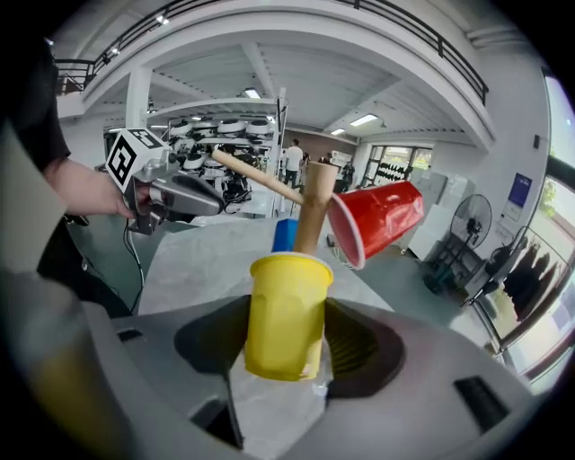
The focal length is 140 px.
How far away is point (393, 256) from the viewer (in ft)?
6.58

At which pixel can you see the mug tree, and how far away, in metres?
(310, 212), 0.101 metres

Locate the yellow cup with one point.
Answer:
(283, 306)

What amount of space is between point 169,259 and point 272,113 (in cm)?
194.6

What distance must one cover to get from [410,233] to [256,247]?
3156mm

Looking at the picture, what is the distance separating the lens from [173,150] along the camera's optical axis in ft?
3.77

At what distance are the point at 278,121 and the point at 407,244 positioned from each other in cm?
311.2

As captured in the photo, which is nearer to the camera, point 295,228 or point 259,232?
point 295,228

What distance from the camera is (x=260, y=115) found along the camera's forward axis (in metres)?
1.47

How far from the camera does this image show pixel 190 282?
1.100ft

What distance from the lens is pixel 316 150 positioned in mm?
5008

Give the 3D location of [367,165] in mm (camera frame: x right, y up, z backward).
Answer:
(3209, 2767, -4912)

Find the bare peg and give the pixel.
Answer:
(257, 178)

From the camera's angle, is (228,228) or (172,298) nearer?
(172,298)

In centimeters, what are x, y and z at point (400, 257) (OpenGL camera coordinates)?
(193.5, -45.6, -198.3)

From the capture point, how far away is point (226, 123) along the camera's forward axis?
1147 mm

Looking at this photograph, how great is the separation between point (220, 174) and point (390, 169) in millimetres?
5084

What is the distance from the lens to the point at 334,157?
5.08 meters

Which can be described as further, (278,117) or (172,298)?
(278,117)

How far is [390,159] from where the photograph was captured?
12.242 feet
